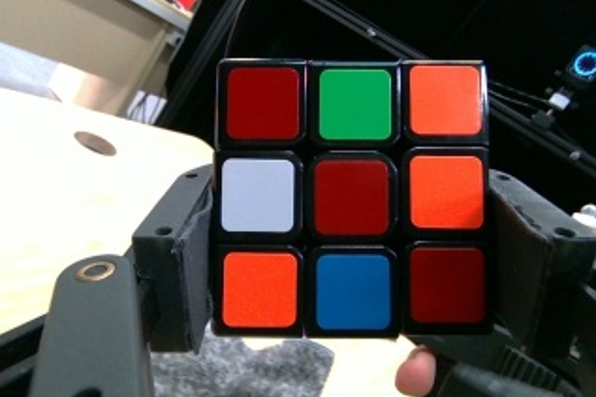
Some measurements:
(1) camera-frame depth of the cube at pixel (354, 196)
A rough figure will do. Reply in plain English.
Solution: The cube at pixel (354, 196) lies at roughly 0.09 m from the camera.
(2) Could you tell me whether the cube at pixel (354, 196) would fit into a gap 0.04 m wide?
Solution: No
